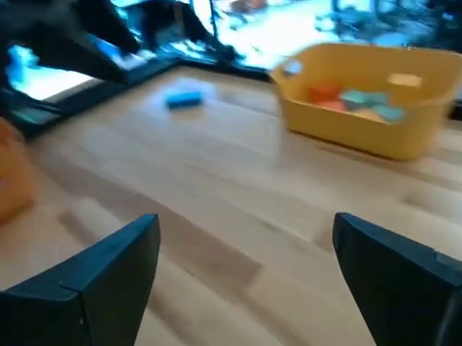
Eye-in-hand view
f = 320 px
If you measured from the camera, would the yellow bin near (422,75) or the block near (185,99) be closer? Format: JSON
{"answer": "yellow bin"}
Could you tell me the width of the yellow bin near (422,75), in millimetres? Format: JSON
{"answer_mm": 182}
